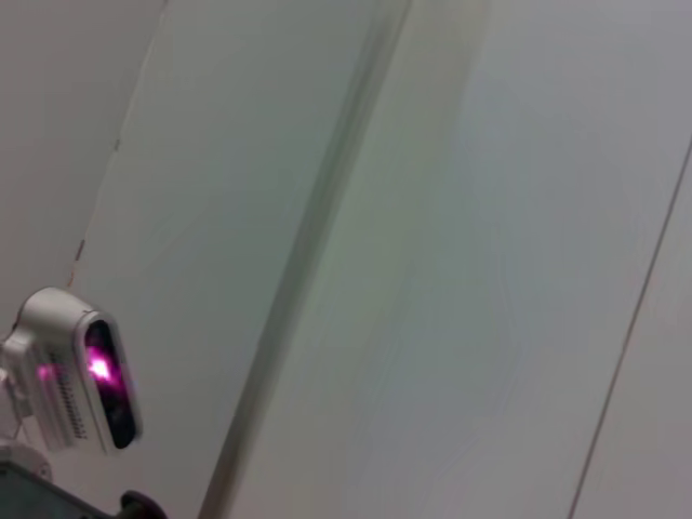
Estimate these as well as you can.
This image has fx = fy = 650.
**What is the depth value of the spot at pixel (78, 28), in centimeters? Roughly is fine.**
119

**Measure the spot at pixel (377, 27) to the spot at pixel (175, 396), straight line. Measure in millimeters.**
783

